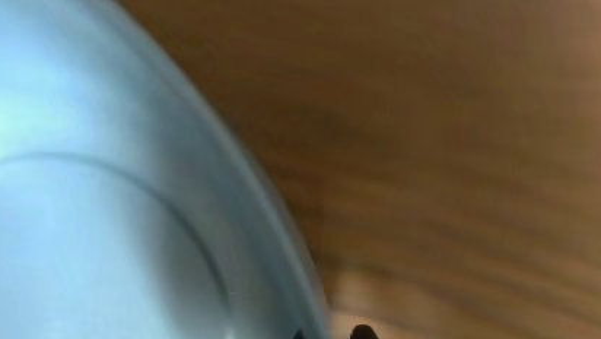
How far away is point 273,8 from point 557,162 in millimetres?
97

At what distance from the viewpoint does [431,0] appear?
137 millimetres

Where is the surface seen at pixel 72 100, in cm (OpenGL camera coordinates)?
(-6.2, 1.9, -13.2)

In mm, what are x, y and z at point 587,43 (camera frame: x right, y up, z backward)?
(87, 38, -139)

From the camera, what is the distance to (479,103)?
14.0 centimetres

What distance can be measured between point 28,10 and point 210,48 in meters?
0.049

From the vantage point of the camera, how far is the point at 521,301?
14.3 cm

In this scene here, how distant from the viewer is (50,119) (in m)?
0.133

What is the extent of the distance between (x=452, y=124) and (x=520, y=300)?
5.9 centimetres

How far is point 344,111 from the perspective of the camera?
13.8 cm

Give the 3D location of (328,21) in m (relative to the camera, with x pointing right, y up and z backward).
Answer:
(0.008, 0.042, -0.137)

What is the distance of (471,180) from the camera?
0.462ft

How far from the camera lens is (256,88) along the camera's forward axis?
0.137 meters

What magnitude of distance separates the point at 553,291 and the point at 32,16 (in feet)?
0.564

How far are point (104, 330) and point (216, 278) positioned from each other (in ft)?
0.114

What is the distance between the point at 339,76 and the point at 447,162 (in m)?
0.041

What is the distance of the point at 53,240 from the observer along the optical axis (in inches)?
5.32

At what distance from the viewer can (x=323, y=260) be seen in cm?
14.1
